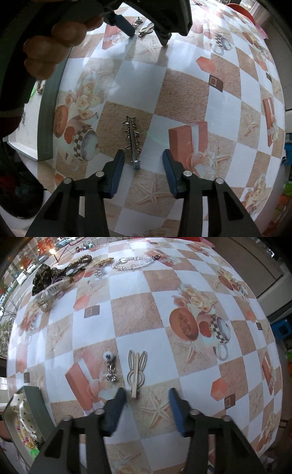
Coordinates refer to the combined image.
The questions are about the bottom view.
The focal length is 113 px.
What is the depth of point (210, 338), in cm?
14.4
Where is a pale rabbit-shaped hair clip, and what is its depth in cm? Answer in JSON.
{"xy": [136, 371], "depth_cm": 12.9}
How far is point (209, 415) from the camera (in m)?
0.12
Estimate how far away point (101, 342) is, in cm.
13.5
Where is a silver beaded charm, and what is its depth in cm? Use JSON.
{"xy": [110, 367], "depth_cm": 12.9}
